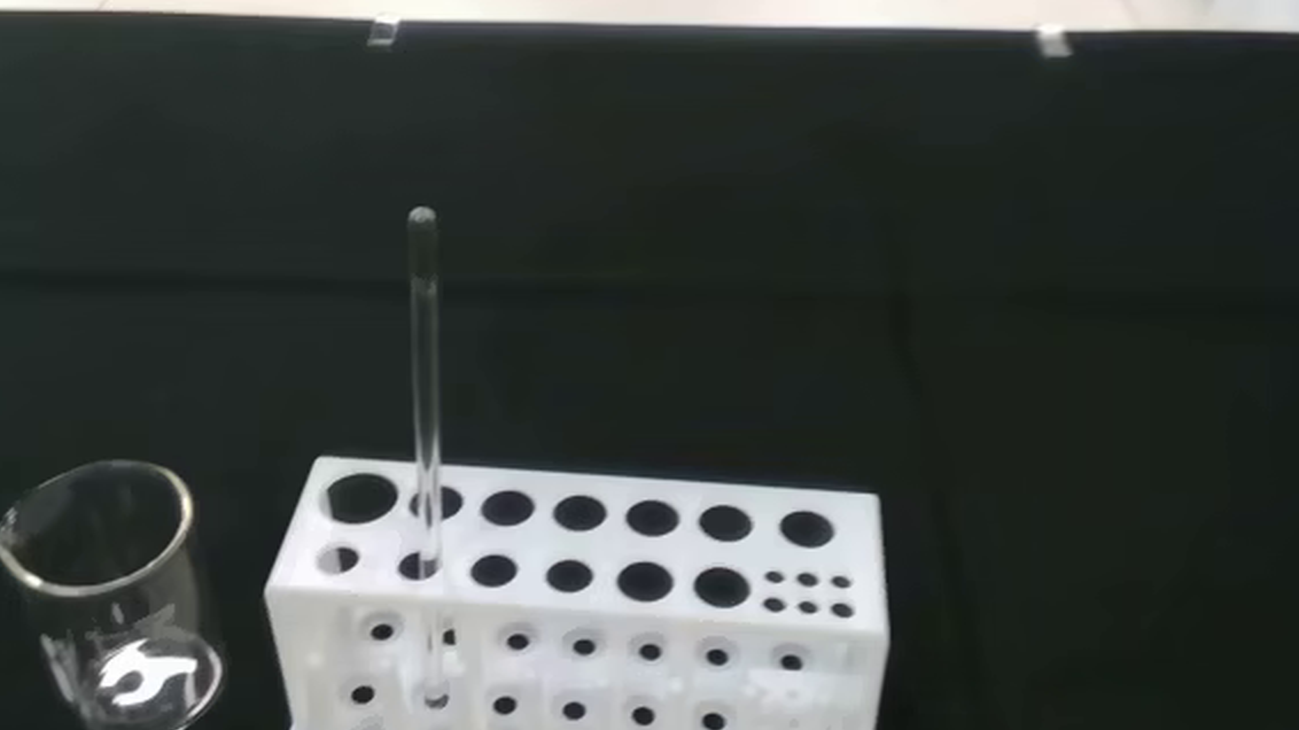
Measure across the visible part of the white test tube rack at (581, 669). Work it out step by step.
Physical size ≈ 22.9 cm
Opposite edges: (269, 621), (882, 674)
Size in pixels = sqrt((882 - 269)^2 + (674 - 621)^2) = 615 px
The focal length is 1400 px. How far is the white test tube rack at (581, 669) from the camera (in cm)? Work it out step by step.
Depth = focal length * physical size / size in pixels = 1400 * 22.9 / 615 = 52.1 cm
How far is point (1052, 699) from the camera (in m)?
0.58
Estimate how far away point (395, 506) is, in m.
0.55
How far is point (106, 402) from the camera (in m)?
0.72
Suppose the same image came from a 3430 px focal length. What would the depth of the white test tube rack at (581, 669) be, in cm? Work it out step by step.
Depth = focal length * physical size / size in pixels = 3430 * 22.9 / 615 = 127.7 cm
